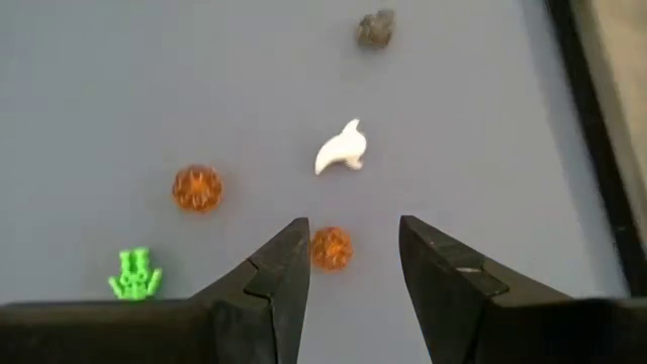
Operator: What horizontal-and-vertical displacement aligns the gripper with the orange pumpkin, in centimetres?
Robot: left by 0.5 centimeters / down by 3.5 centimeters
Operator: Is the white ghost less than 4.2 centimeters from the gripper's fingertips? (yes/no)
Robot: no
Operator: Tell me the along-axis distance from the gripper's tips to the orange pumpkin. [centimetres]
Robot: 5.0 centimeters
